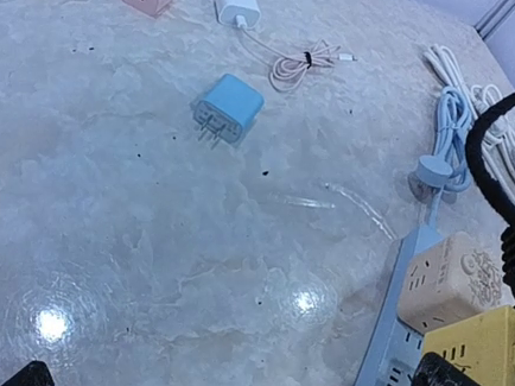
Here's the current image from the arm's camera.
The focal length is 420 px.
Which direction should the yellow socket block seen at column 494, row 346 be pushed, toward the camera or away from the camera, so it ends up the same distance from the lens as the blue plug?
away from the camera
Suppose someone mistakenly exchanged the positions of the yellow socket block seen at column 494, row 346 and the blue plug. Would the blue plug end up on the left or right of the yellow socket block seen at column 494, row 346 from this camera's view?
right
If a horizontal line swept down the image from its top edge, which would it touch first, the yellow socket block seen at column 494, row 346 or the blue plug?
the blue plug
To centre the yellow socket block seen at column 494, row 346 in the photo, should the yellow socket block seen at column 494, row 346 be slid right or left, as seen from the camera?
left
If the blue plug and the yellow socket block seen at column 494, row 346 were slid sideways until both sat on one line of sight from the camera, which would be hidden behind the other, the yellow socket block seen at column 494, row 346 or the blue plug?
the blue plug
